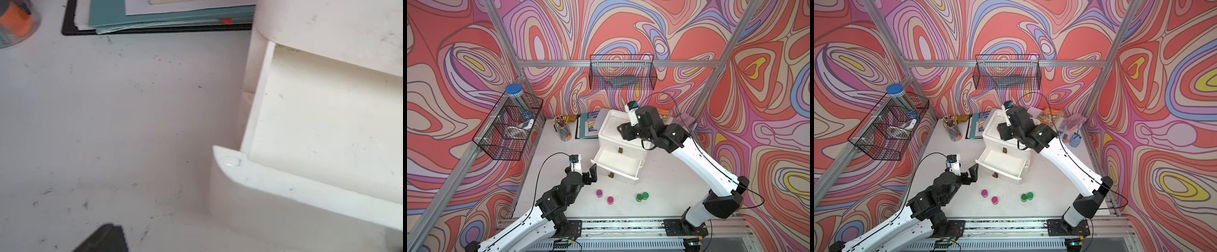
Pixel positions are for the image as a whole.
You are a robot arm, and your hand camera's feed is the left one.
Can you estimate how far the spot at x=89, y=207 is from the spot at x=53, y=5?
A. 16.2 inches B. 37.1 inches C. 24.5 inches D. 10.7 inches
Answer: D. 10.7 inches
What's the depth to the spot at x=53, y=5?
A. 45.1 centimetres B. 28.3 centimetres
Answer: A. 45.1 centimetres
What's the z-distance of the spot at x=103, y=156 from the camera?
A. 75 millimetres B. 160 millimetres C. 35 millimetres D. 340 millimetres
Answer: D. 340 millimetres
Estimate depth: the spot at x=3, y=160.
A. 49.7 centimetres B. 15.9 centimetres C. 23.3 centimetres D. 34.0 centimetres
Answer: D. 34.0 centimetres
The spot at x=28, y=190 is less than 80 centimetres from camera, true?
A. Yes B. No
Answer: A. Yes
